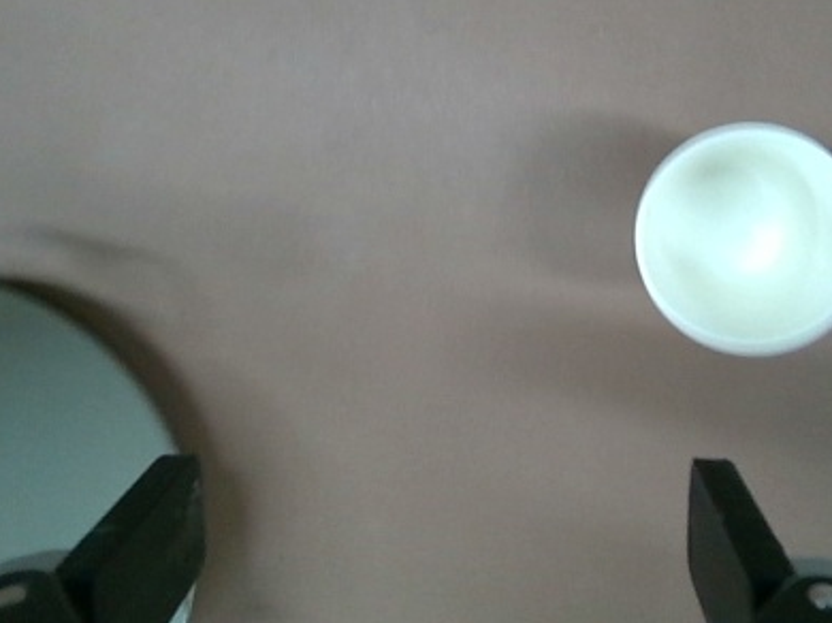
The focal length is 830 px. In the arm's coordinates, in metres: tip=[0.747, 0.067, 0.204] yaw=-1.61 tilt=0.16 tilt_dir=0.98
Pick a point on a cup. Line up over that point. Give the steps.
Cup: at (754, 218)
Where the gripper would land: (539, 325)
Offset right in the image: about 0.093 m
Offset up in the image: about 0.048 m
Image right, in the arm's axes = (cos(yaw), sin(yaw)) = (cos(-1.61), sin(-1.61)) = (-0.039, -0.999)
Image up, in the arm's axes = (-sin(yaw), cos(yaw)) = (0.999, -0.039)
Move = offset right * image right + offset up * image up = 0.093 * (-0.039, -0.999) + 0.048 * (0.999, -0.039) = (0.044, -0.095) m
New position = tip + move = (0.747, 0.067) + (0.044, -0.095) = (0.791, -0.028) m
Distance to move = sqrt(0.044^2 + (-0.095)^2) = 0.105 m
Lined up before the move (within 0.02 m)? 0.105 >= 0.02, so no
